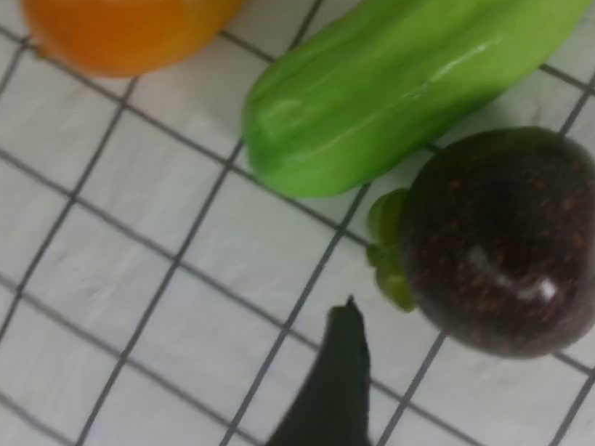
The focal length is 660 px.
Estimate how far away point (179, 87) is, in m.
0.249
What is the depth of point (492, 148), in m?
0.179
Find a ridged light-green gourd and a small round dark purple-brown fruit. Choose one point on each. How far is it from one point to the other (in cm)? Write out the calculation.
Ridged light-green gourd: pixel (421, 54), depth ≈ 19.1 cm
Small round dark purple-brown fruit: pixel (506, 243), depth ≈ 17.0 cm
Offset across the image ≈ 5.6 cm
Depth offset = 19.1 − 17.0 = 2.1 cm
Total distance = √(offset across the image² + depth offset²) = √(5.6² + 2.1²) = 6.0 cm
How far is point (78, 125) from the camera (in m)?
0.259
